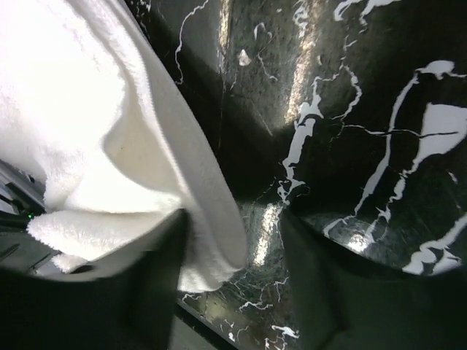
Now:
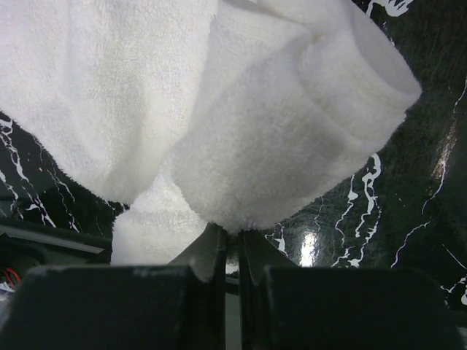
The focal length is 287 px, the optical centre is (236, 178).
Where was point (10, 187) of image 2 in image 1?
hidden
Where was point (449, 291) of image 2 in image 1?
out of view
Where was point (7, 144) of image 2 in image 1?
hidden
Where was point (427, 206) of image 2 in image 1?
out of view
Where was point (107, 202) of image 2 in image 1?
hidden
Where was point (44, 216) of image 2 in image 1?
hidden
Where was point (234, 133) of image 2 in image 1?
out of view
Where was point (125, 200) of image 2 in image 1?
hidden
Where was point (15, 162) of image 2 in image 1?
hidden
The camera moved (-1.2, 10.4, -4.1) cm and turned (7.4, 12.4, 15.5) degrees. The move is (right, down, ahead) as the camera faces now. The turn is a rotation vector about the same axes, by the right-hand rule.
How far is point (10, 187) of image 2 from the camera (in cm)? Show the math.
Same point in image 1: hidden, so can't triangulate
Depth: about 32.8 cm
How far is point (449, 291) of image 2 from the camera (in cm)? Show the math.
Same point in image 1: out of view, so can't triangulate
Depth: about 23.7 cm
